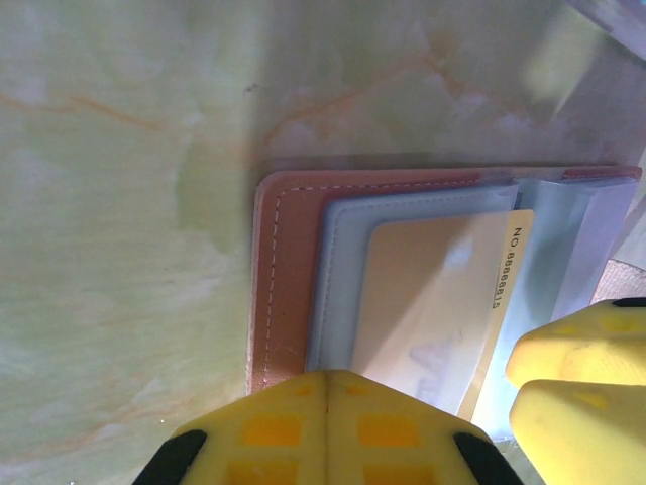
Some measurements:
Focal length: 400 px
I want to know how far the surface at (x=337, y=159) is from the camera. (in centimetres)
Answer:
8.0cm
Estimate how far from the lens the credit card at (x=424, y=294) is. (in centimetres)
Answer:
9.7cm
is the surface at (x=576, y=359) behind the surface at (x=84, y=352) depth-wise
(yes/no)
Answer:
yes
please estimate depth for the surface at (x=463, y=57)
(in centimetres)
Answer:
8.7cm
